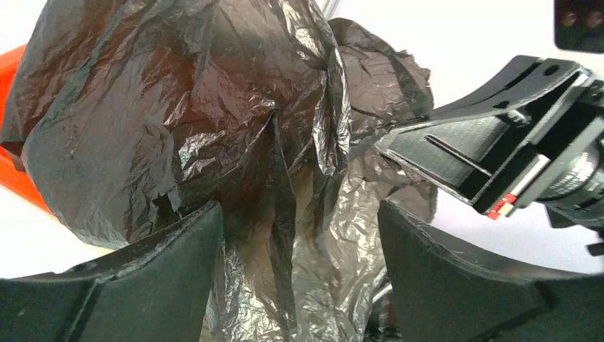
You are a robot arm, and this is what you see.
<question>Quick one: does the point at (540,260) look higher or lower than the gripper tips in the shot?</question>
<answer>Lower.</answer>
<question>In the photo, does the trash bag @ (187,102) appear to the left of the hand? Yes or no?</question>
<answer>Yes.</answer>
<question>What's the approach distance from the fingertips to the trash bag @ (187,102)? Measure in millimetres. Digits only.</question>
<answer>32</answer>
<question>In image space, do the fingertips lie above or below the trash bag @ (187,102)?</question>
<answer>Below.</answer>
